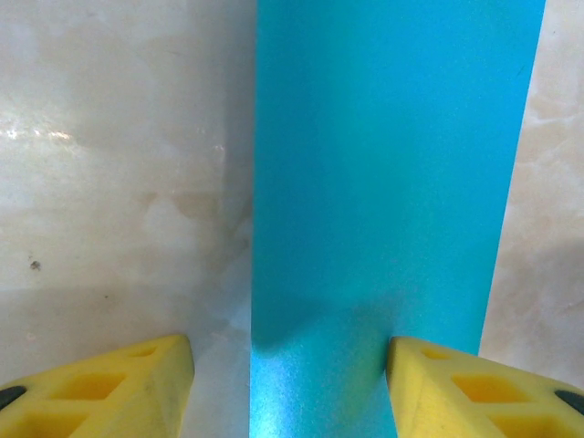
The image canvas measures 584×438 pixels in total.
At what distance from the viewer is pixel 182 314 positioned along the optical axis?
9.1cm

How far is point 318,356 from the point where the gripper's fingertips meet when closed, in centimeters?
1.1

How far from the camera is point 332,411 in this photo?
10.5cm

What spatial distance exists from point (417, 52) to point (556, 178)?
2.95 inches

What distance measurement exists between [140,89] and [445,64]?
0.077 m

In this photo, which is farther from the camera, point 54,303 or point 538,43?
point 538,43

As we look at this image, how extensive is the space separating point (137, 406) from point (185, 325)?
0.029 meters

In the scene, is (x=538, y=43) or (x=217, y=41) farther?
(x=538, y=43)

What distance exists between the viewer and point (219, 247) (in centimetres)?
8.9

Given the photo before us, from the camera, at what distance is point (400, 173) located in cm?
9.8

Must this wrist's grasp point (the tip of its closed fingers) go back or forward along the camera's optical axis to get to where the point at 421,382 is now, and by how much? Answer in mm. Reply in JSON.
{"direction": "back", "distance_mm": 21}

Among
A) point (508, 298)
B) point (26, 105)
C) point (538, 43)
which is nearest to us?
point (26, 105)

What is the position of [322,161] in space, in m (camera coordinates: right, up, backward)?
(0.009, 0.015, -0.089)

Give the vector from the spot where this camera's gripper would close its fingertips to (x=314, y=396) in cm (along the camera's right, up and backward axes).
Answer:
(0.7, -1.6, -0.9)

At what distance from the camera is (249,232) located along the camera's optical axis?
0.091 meters

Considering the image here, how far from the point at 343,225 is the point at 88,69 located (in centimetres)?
6.7

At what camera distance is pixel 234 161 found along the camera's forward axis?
0.279ft

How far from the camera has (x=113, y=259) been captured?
0.268 feet

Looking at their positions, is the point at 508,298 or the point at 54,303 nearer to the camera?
the point at 54,303

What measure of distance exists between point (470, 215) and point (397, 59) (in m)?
0.054

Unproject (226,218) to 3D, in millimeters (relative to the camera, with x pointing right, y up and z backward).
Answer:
(-14, 1, -88)

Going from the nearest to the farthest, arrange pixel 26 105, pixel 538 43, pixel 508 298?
pixel 26 105 → pixel 538 43 → pixel 508 298

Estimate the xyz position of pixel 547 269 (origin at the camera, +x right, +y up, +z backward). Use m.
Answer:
(0.100, -0.018, -0.136)

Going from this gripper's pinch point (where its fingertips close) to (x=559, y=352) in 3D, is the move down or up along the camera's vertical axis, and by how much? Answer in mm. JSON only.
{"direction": "down", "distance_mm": 22}

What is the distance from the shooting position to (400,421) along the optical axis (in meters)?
0.085

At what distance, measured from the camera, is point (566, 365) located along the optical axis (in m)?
0.157

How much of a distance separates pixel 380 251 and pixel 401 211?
0.041 ft
